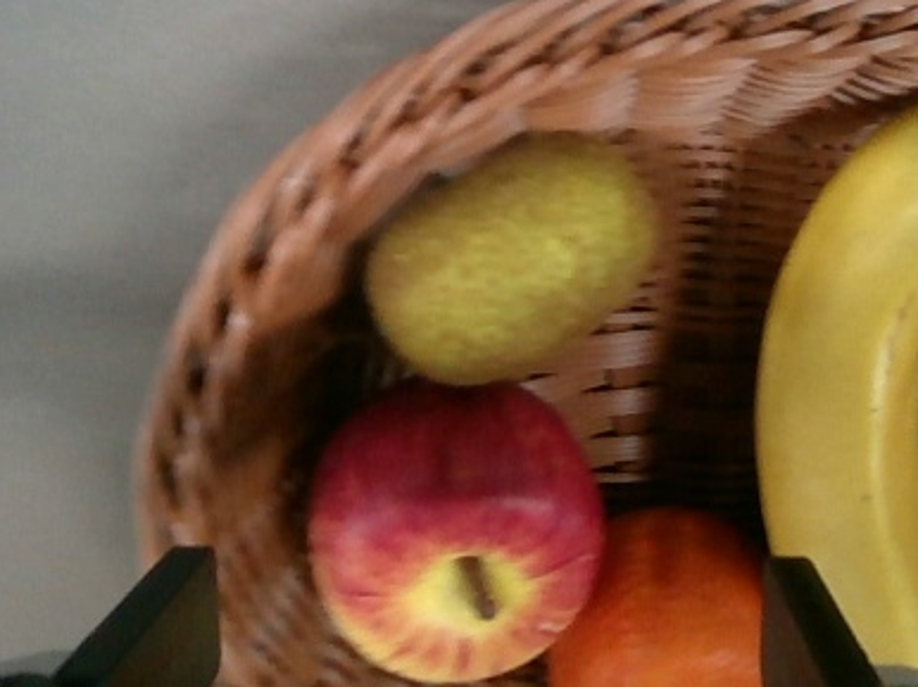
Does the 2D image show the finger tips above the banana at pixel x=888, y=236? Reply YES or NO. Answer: NO
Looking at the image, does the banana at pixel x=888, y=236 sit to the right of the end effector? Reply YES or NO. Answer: YES
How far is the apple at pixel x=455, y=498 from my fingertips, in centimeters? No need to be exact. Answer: 4 centimeters
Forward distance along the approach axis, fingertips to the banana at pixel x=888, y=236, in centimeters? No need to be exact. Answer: 5 centimeters
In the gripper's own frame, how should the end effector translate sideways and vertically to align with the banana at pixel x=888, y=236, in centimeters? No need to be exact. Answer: 9 centimeters right and 6 centimeters up
